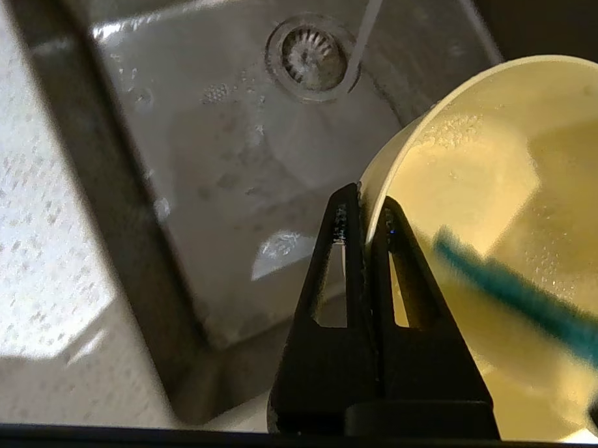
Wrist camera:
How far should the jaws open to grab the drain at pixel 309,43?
10.5 centimetres.
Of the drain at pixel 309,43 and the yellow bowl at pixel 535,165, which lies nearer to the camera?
The yellow bowl.
